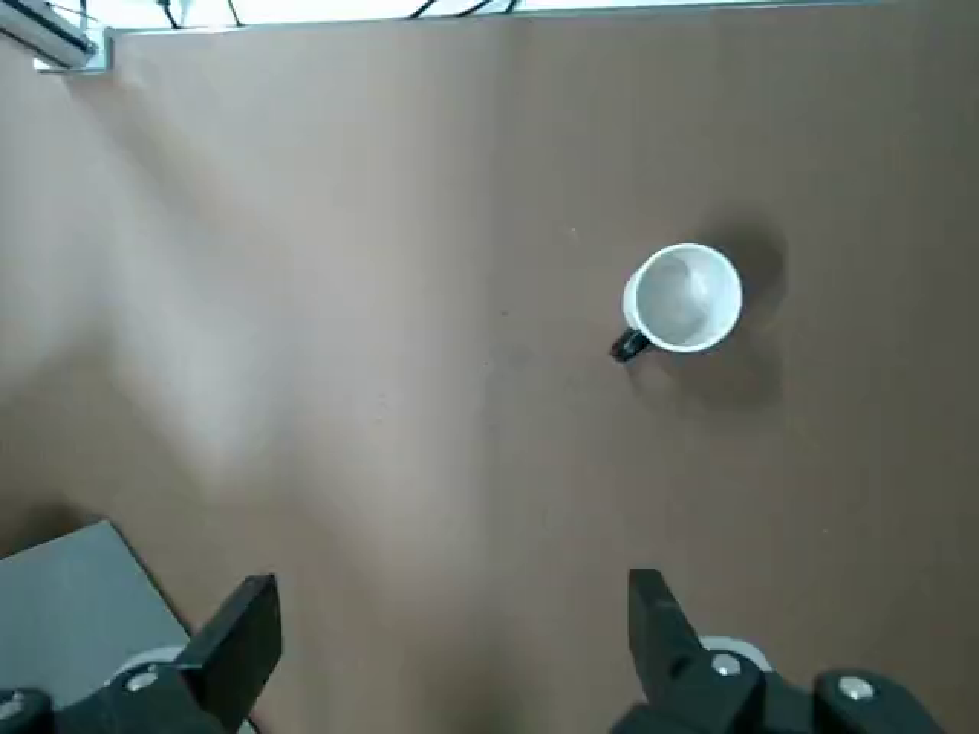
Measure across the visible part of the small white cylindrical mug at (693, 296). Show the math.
Real size ≈ 10.2 cm
Endpoints: (623, 306), (740, 291)
Apparent size = √((740 − 623)² + (306 − 291)²) = 118 px
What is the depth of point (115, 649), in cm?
58.9
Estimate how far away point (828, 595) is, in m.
0.61
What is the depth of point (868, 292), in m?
0.58
